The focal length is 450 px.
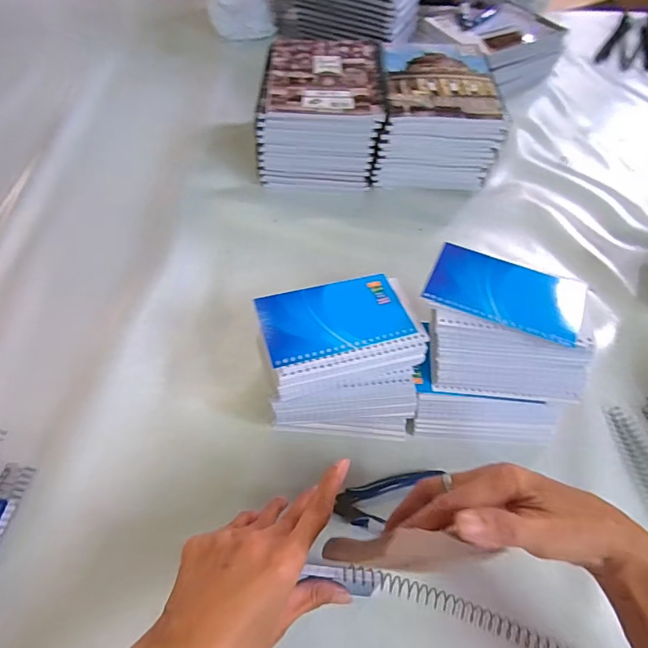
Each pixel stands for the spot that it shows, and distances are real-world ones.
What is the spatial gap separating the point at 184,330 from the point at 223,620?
0.32 meters

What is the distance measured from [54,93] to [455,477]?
90.4 centimetres

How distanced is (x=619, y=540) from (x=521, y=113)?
75.5cm

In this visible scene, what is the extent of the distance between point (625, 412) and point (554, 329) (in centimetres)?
16.1

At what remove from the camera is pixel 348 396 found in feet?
1.34

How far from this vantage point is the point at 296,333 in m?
0.39

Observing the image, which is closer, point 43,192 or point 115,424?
point 115,424

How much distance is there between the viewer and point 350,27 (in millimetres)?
868

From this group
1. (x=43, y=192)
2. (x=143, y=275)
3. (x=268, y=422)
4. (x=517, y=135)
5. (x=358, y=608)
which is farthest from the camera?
(x=517, y=135)

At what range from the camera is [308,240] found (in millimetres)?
601

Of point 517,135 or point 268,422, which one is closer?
point 268,422

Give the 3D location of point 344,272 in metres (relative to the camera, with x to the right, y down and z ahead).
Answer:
(0.026, -0.064, 0.568)

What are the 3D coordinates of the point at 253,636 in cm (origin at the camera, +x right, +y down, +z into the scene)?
(-3.9, 17.4, 24.8)

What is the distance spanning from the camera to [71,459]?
1.338 ft

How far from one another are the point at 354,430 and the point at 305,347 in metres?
0.10

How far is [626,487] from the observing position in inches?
16.20

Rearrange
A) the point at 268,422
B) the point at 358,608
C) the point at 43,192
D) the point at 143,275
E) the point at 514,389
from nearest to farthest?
1. the point at 358,608
2. the point at 514,389
3. the point at 268,422
4. the point at 143,275
5. the point at 43,192

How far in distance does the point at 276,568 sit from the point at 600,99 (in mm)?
1008

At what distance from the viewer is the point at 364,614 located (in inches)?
13.67

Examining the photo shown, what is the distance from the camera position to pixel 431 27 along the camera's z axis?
82.4cm

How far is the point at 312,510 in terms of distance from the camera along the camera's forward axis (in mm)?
298

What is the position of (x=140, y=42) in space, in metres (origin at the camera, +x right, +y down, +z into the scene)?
(-0.384, -0.591, 0.961)

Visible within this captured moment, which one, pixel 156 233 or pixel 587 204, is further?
pixel 587 204
